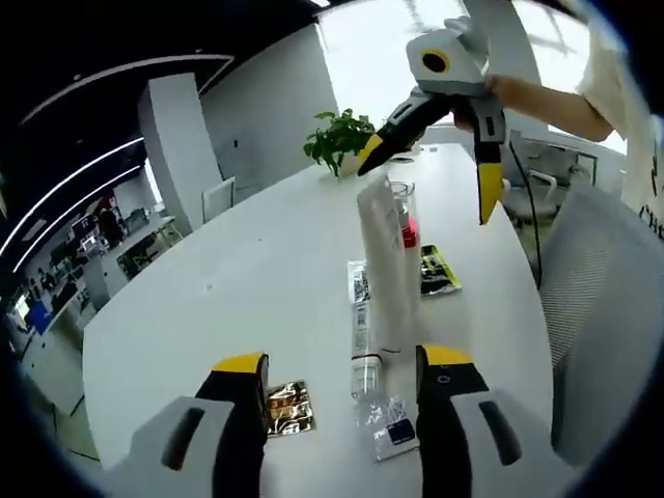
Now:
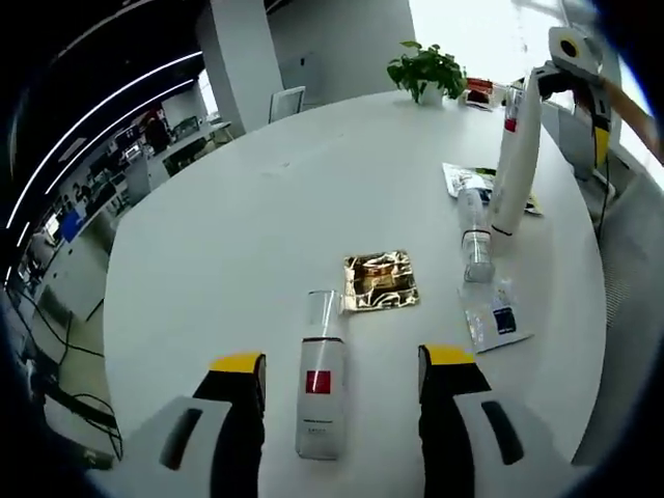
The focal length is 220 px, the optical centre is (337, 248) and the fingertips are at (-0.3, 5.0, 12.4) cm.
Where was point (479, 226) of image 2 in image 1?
[370, 350]
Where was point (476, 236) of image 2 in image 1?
[366, 361]
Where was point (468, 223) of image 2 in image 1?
[357, 346]
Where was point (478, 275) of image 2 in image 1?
[370, 397]
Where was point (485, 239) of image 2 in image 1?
[373, 363]
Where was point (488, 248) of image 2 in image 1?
[377, 371]
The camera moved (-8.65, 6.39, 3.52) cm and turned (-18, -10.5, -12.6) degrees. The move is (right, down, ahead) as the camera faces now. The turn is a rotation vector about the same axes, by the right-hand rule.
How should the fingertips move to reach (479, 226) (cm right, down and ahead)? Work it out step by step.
Match in image 1: (370, 350)
Lens distortion: too large to triangulate
Depth ≈ 18.0 cm
Right of the camera ≈ 13.9 cm
Down from the camera ≈ -2.1 cm
From the fingertips = (right, down, depth) - fingertips = (13.9, -2.1, 18.0) - (-0.3, 5.0, 12.4) = (14.2, -7.1, 5.6) cm
If I closed now, would that point be between the fingertips? no
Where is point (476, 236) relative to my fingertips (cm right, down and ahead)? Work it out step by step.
Match in image 1: (366, 361)
Lens distortion: too large to triangulate
Depth ≈ 17.6 cm
Right of the camera ≈ 13.1 cm
Down from the camera ≈ -1.1 cm
From the fingertips = (right, down, depth) - fingertips = (13.1, -1.1, 17.6) - (-0.3, 5.0, 12.4) = (13.4, -6.1, 5.2) cm
If I closed now, would that point be between the fingertips? no
